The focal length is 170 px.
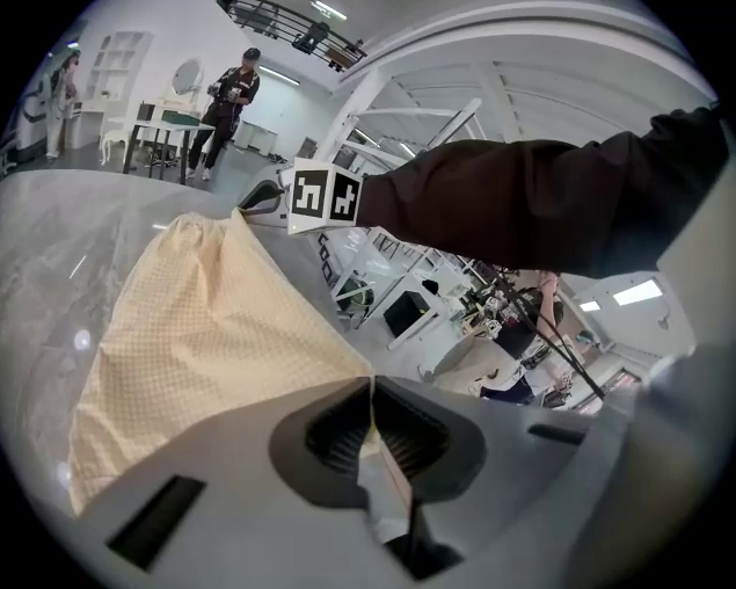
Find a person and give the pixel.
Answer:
(231, 96)

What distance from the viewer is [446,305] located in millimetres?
1575

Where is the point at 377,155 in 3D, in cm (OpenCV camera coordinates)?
(6.9, -104.8, 111.1)

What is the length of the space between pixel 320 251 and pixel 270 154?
14.711 feet

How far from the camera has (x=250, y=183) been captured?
0.21 meters

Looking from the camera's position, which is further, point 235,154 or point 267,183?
point 235,154

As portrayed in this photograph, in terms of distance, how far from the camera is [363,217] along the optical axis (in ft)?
0.84

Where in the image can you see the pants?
[196, 335]

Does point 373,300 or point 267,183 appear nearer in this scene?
point 267,183

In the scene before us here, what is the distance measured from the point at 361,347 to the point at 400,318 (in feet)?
1.94

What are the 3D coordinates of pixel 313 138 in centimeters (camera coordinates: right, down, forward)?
(-159.1, -453.2, 393.4)

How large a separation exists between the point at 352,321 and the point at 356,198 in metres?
1.65

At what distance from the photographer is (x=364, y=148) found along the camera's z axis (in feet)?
4.14

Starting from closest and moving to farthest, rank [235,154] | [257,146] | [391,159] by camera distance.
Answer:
[391,159] < [235,154] < [257,146]

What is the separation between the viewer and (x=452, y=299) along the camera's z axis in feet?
5.63

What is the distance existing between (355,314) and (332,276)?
45.8cm

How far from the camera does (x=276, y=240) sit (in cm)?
36.3

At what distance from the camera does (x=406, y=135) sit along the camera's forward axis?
144.9 cm

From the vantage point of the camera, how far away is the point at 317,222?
184 mm
